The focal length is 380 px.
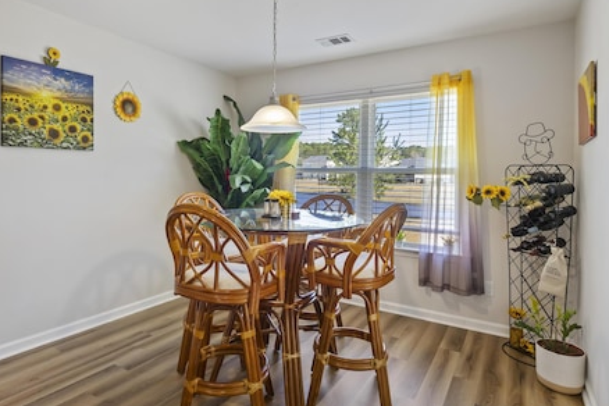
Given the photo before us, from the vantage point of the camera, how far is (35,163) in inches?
106

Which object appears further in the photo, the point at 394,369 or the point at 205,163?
the point at 205,163

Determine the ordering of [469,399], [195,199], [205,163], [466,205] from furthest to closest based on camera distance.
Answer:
[205,163] → [466,205] → [195,199] → [469,399]

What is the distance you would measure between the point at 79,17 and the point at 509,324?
411 centimetres

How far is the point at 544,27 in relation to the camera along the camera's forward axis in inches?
116

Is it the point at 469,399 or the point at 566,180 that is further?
the point at 566,180

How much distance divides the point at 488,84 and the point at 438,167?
77 centimetres

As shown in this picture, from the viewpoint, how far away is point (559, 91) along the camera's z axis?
2.92 metres

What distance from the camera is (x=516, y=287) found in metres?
3.13

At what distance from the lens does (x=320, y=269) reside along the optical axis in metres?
2.11

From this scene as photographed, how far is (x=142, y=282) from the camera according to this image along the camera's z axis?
3.53 metres

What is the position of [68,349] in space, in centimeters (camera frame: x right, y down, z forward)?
(-168, 104, 270)

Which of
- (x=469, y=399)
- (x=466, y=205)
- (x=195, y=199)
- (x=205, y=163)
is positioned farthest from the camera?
(x=205, y=163)

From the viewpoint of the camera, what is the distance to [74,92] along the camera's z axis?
2.86 m

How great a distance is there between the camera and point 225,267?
171 cm

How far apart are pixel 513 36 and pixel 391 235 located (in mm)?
2131

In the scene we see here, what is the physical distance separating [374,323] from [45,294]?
2.41 m

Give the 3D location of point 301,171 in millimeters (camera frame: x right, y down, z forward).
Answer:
(-48, -348, 4195)

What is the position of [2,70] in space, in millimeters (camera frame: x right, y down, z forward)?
(-2019, -886, 2437)

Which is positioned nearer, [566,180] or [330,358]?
[330,358]

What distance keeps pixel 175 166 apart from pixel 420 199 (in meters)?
2.40

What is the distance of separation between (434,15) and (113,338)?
11.2ft

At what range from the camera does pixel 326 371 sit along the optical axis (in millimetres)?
2502
